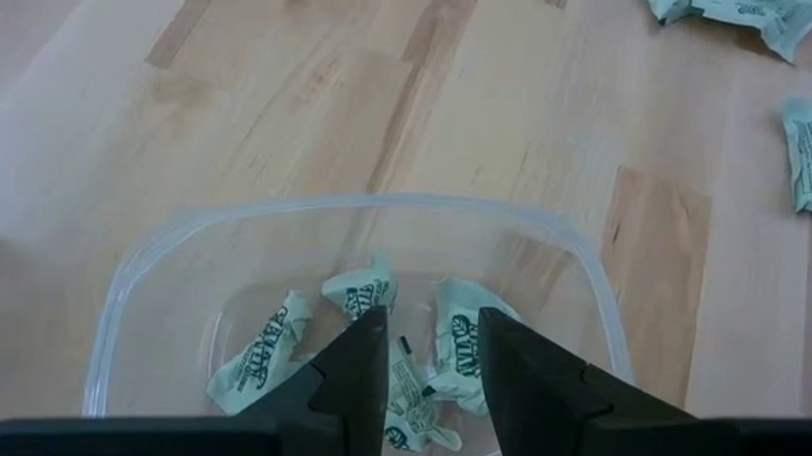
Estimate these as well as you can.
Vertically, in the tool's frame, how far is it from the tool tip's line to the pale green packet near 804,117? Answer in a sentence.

In tool coordinates, the vertical delta from the gripper's pointing axis to the pale green packet near 804,117 is 4.3 cm up.

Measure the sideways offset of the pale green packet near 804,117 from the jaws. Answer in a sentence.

With respect to the gripper tips, the lateral displacement of the pale green packet near 804,117 is 18.2 cm right.

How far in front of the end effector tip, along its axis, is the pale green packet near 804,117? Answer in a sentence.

Counting only the direction the gripper points, the pale green packet near 804,117 is ahead of the jaw tips by 11.8 cm.

